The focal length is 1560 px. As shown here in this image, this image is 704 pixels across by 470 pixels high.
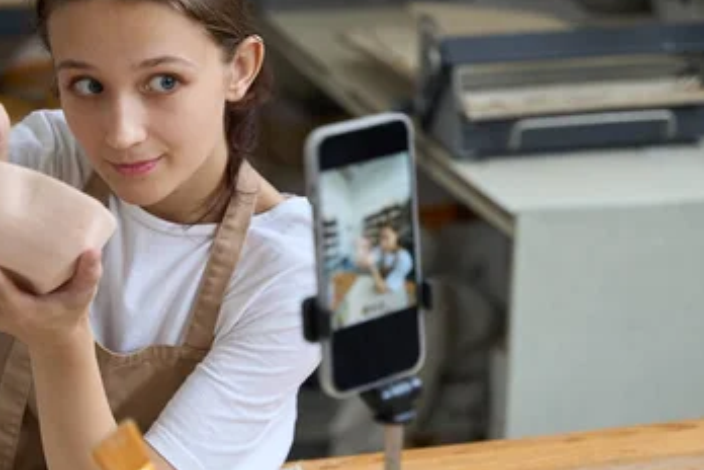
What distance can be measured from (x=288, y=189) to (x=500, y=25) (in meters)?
0.61

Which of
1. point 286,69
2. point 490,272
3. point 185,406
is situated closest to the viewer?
point 185,406

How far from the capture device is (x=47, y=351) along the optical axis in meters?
1.15

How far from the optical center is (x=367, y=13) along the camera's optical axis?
3179 millimetres

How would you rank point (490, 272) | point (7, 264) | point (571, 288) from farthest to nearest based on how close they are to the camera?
point (490, 272)
point (571, 288)
point (7, 264)

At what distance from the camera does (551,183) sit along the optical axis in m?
2.22

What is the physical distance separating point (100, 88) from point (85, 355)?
0.71ft

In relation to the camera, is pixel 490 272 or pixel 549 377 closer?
pixel 549 377

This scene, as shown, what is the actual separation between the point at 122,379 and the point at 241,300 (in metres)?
0.13

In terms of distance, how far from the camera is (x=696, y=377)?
2.27 metres

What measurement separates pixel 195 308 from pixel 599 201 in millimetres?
933

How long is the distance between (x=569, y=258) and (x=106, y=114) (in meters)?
1.06

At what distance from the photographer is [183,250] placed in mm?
1375

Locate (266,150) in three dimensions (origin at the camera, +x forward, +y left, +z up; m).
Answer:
(3.18, 0.18, 0.17)

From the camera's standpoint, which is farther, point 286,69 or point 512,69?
point 286,69

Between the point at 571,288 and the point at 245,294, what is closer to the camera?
the point at 245,294

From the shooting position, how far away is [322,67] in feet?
9.07

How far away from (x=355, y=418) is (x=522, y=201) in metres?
0.69

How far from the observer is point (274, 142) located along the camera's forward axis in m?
3.18

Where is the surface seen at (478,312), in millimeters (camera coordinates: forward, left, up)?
(2721, -221, -136)

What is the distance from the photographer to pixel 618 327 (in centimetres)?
221

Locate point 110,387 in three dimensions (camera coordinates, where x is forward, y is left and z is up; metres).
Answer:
(1.34, 0.21, -0.13)

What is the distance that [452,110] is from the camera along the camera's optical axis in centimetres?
230
